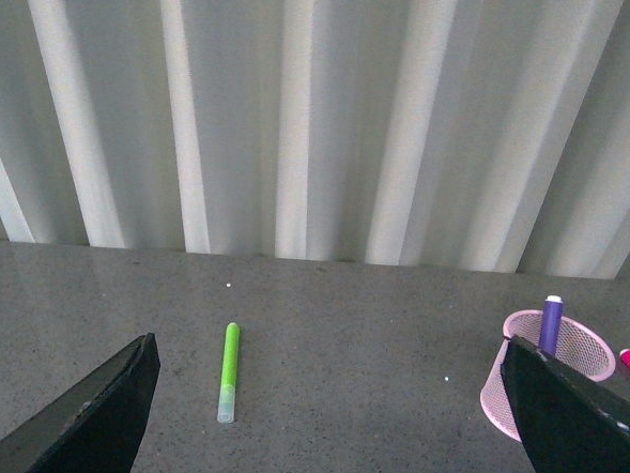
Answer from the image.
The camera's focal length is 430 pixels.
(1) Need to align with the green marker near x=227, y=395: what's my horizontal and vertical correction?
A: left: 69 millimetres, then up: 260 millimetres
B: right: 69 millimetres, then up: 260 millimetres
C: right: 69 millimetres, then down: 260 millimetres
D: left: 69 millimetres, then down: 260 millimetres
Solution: D
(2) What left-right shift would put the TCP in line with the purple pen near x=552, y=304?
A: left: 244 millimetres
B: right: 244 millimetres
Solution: B
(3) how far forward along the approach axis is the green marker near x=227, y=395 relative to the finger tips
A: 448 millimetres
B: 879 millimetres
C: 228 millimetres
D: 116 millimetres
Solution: C
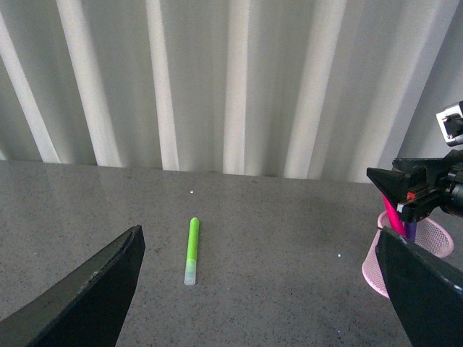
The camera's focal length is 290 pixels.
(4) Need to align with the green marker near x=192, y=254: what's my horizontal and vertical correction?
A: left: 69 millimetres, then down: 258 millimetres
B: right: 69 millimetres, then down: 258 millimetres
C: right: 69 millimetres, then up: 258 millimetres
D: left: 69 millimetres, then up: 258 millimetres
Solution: A
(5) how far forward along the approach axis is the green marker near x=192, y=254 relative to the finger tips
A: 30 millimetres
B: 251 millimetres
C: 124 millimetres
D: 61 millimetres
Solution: B
